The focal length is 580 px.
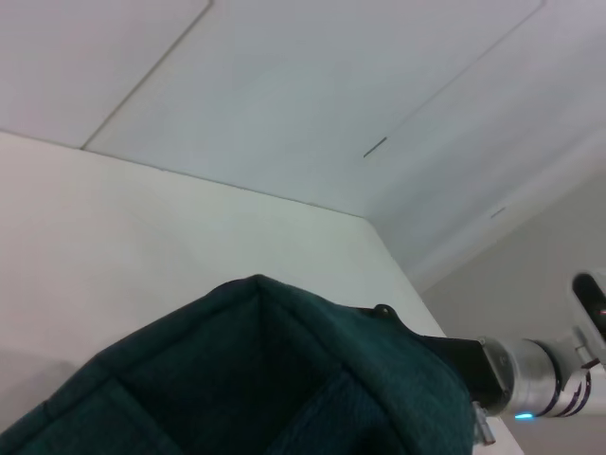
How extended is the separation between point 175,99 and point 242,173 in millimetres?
174

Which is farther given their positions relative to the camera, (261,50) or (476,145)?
(476,145)

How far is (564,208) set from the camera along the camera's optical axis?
1.611m

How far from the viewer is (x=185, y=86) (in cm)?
48.4

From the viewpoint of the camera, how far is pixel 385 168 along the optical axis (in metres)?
0.831

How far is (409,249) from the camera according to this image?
1279 mm

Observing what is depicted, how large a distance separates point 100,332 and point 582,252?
4.974 ft

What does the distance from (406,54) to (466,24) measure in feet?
0.232

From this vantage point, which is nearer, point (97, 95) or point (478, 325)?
point (97, 95)

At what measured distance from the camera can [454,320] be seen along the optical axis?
1.737 metres

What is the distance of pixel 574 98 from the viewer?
0.958 metres

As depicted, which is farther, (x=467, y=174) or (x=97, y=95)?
(x=467, y=174)

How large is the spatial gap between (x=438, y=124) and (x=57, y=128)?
50.8 centimetres

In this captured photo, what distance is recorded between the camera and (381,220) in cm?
101.8

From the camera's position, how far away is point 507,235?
5.476 ft

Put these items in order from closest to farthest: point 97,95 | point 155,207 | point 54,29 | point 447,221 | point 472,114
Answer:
1. point 54,29
2. point 97,95
3. point 155,207
4. point 472,114
5. point 447,221

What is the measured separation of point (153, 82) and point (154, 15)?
0.215ft

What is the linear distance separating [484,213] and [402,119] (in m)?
0.674

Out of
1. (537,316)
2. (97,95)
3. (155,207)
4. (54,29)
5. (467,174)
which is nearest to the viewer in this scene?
(54,29)

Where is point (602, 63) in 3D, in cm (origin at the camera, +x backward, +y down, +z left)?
(-88.5, -25.3, -46.4)

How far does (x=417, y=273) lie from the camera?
4.999 ft

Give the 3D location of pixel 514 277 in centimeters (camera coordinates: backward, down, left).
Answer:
(-166.6, 13.5, -62.3)

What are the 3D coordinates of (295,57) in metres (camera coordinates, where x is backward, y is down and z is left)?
(-0.519, -0.155, 0.001)
